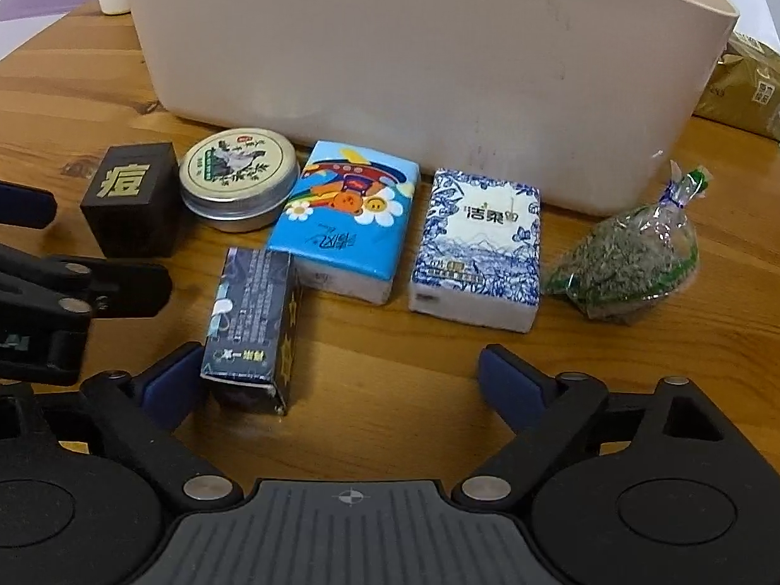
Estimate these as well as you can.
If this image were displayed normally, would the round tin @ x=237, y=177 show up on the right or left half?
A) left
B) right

A)

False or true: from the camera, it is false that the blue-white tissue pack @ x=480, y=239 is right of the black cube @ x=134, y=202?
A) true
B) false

B)

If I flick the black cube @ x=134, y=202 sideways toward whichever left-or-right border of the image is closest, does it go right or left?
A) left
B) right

A)

